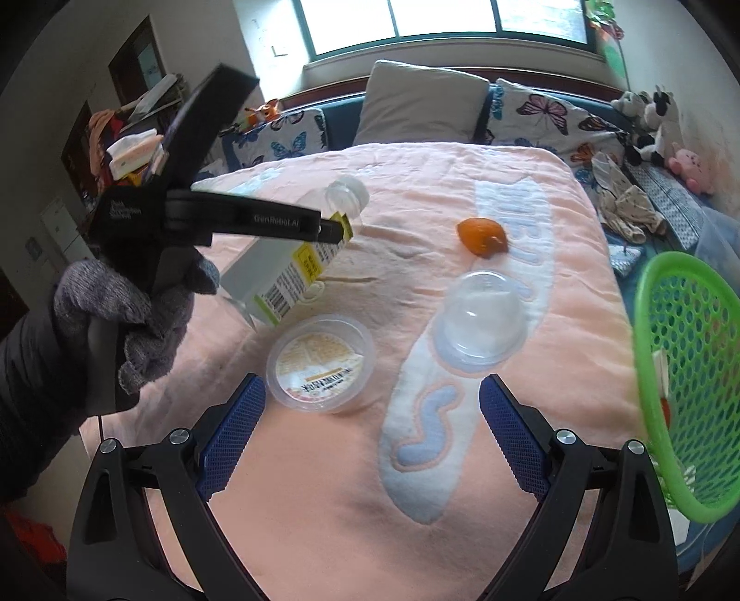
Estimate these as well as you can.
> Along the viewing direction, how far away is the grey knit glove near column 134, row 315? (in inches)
4.4 inches
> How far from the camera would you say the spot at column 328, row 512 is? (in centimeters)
12.6 centimeters
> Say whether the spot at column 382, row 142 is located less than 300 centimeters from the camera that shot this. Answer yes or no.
yes
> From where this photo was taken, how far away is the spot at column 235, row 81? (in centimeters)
10.4 centimeters
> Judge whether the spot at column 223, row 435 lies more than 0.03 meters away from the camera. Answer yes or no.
yes
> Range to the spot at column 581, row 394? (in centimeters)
13.5 centimeters
